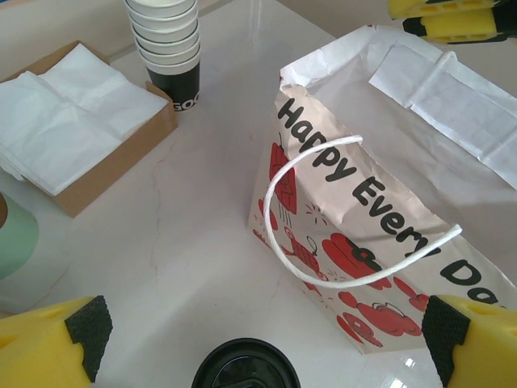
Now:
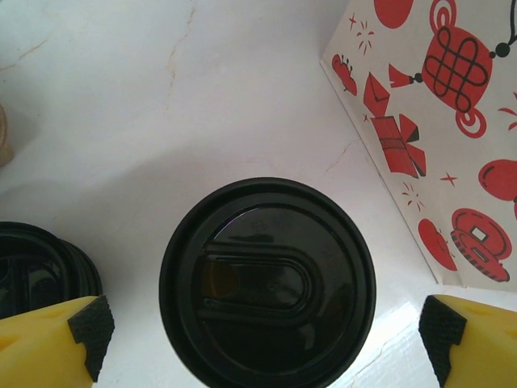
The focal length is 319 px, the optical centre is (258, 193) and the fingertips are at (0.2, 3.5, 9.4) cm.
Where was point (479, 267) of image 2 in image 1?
[369, 341]
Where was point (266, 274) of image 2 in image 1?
out of view
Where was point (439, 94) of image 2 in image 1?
[305, 263]
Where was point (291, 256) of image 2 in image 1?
[254, 382]
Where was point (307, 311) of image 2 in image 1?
out of view
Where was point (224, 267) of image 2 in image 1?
out of view
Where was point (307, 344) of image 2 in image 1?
out of view
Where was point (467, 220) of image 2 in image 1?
[349, 318]
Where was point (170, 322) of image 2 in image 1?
out of view
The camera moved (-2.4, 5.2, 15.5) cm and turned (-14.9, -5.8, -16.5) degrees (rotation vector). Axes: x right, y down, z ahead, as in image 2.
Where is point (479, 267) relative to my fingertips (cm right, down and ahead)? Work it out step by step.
Match in image 1: (369, 341)
Lens distortion: small
Corrected for the turn = (369, 341) rotated by (14.9, 5.8, 16.5) degrees = (361, 281)
Shift in x = 361 - 479 = -118 px
Pixels from centre = 361 - 258 = 103 px
Depth = (focal length · move right - pixels from centre · move ahead) / shift = (319 · (-2.4) - 103 · 15.5) / (-118) = (-765.6 - 1596.5) / (-118) = -2362.1 / (-118) = 20.0 cm
Right of the camera ≈ 14.0 cm
Down from the camera ≈ 4.7 cm
From the fingertips = (right, down, depth) - fingertips = (14.0, 4.7, 20.0) - (0.2, 3.5, 9.4) = (13.8, 1.2, 10.6) cm
Between the fingers? no
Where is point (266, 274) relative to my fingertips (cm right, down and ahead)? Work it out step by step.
Match in image 1: out of view, so can't triangulate
Depth ≈ 12.0 cm
Right of the camera = (x - centre x) · depth / focal length = (266 - 258) · 12.0 / 319 = 0.3 cm
Down from the camera = (y - centre y) · depth / focal length = (274 - 193) · 12.0 / 319 = 3.0 cm
From the fingertips = (right, down, depth) - fingertips = (0.3, 3.0, 12.0) - (0.2, 3.5, 9.4) = (0.1, -0.5, 2.6) cm
Between the fingers? no
